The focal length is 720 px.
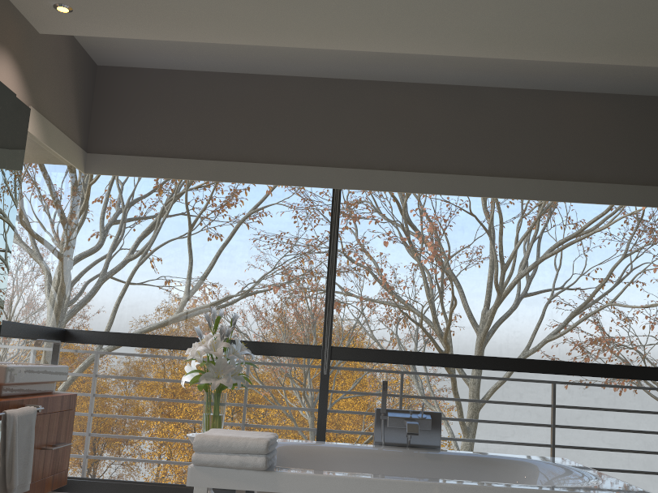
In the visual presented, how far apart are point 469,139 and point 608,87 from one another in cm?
103

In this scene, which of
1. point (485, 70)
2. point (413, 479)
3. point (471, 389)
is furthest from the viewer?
point (471, 389)

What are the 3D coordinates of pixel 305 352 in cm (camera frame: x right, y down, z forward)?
(-16, 72, 491)

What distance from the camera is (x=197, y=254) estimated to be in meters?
7.22

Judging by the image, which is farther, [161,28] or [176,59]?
[176,59]

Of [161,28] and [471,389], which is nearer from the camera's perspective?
[161,28]

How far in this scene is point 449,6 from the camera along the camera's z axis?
3.66 m

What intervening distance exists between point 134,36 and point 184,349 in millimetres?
2062

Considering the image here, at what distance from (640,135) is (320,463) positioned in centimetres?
320

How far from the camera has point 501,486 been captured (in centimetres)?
292

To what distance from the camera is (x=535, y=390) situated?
650 centimetres

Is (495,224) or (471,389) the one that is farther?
(471,389)

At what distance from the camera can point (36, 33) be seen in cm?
426

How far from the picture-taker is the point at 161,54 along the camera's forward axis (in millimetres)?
5002

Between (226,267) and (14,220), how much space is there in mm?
3108

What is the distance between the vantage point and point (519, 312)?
6.70 metres

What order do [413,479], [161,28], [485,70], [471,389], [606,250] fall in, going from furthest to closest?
[471,389] → [606,250] → [485,70] → [161,28] → [413,479]

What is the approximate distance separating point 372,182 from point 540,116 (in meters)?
1.30

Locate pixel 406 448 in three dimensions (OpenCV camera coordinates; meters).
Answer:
(0.45, 1.17, 4.13)

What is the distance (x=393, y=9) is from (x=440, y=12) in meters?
0.24

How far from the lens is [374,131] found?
514cm

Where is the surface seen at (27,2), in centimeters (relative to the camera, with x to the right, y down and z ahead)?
(-163, -132, 391)

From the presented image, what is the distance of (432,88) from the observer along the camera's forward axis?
518 centimetres
